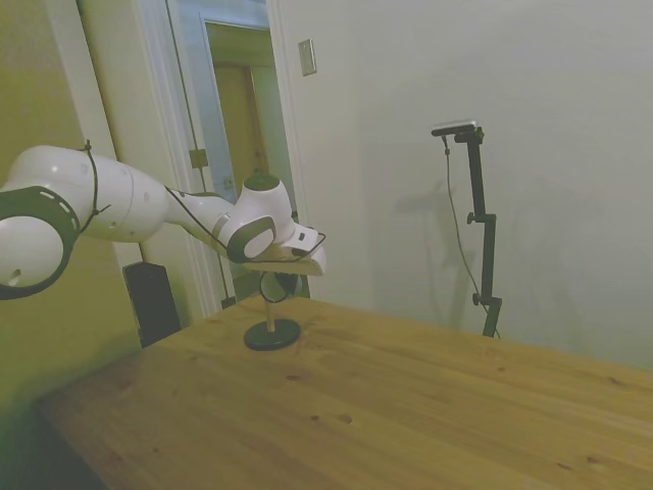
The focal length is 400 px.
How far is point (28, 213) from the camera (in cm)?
38.5
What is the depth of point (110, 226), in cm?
51.8
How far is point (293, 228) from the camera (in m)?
0.84
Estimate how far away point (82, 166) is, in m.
0.48
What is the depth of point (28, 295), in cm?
39.6
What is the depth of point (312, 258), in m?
0.86
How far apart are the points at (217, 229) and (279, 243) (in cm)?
13.8
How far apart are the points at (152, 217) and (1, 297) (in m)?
0.20
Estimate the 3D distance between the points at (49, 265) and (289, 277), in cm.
58.2
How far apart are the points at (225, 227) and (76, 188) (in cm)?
28.3
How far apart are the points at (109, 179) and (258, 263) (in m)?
0.46
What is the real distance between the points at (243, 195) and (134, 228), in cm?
23.9
